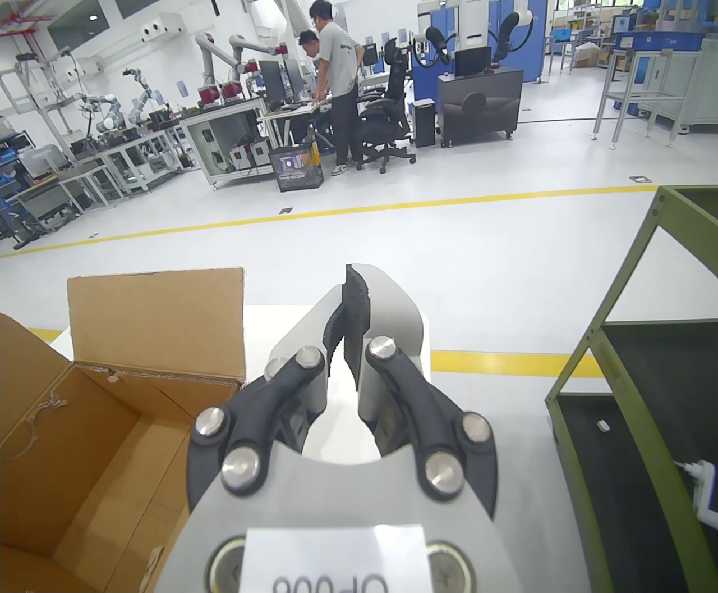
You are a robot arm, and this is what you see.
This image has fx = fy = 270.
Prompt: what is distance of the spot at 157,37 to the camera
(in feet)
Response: 14.0 feet

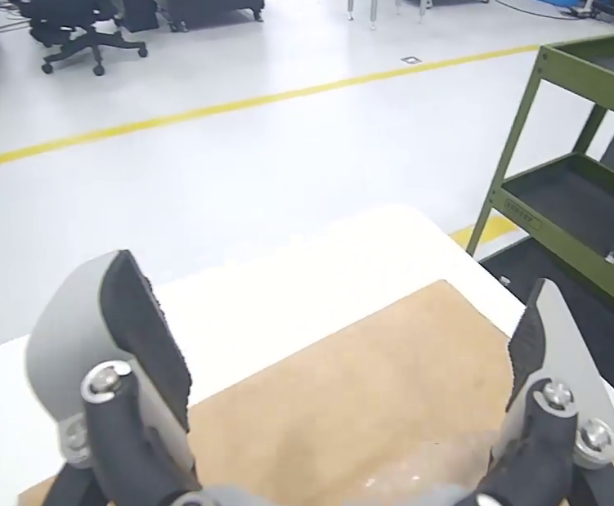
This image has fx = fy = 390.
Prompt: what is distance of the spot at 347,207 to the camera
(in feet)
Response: 5.2 feet

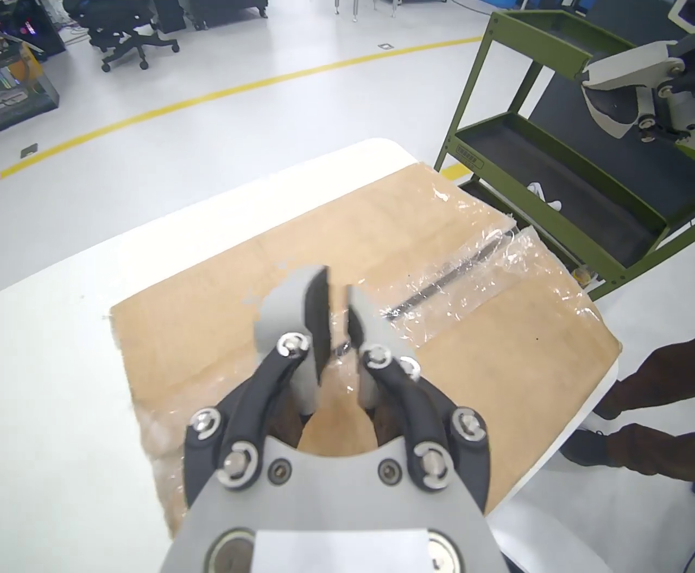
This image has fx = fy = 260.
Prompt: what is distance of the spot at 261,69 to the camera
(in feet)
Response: 6.2 feet

